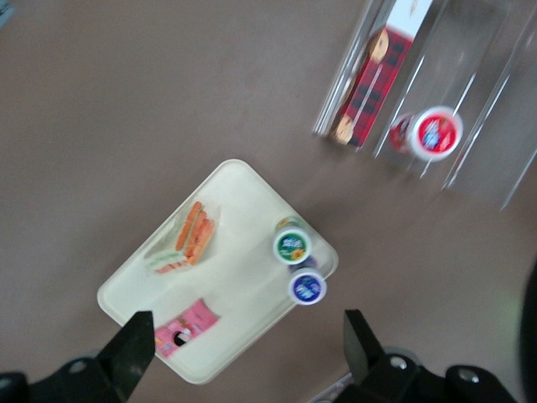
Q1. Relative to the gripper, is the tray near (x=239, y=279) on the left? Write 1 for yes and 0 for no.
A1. 1

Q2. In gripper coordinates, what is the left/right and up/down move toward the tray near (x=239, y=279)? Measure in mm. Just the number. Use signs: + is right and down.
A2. -50, 137

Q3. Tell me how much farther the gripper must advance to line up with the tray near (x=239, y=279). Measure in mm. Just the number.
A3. 405

